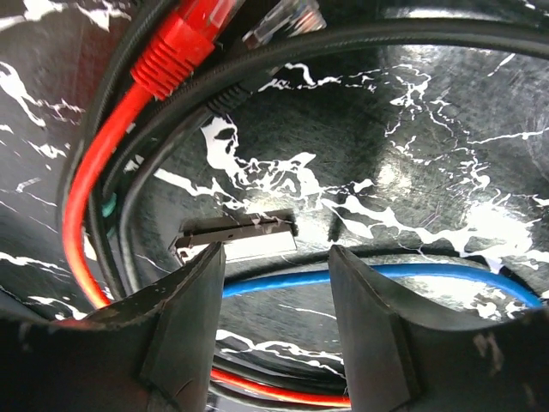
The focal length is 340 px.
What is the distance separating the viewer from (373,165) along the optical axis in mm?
127

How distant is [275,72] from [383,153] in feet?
0.16

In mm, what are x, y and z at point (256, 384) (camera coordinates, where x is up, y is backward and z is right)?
(-120, -229, -15)

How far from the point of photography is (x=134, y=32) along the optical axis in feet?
0.29

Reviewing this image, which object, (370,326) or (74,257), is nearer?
(370,326)

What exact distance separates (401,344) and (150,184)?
119mm

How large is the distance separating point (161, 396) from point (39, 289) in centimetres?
18.1

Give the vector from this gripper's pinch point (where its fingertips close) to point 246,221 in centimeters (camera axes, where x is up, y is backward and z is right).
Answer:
(1.4, -0.3, -1.2)

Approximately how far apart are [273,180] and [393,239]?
2.36 inches

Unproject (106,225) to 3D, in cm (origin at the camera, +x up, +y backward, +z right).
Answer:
(-0.7, -13.9, -7.1)

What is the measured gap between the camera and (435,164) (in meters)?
0.12

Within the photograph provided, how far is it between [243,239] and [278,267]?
30 mm

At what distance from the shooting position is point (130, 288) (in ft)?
0.56

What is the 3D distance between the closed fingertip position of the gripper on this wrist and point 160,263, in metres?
0.07

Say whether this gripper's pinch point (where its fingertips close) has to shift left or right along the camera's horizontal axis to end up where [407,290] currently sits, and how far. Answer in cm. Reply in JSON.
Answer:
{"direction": "right", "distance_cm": 3.8}

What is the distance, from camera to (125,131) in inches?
4.11

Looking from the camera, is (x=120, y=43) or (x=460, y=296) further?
(x=460, y=296)

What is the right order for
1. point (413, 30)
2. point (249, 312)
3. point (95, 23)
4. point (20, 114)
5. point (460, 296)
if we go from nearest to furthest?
point (413, 30) → point (95, 23) → point (20, 114) → point (460, 296) → point (249, 312)

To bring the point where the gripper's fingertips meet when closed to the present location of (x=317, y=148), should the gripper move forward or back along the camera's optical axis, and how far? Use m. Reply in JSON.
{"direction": "back", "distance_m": 0.024}

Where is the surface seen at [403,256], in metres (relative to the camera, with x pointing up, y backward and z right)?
(-0.021, -0.155, 0.058)

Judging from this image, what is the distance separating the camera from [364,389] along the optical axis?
88mm

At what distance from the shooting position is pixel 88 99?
0.12 metres

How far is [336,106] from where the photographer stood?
11.4 centimetres

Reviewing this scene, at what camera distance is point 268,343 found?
0.22 metres

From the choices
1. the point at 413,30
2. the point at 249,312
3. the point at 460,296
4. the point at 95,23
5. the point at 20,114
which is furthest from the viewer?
the point at 249,312

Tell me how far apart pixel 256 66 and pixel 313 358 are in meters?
0.19

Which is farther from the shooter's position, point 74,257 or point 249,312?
point 249,312
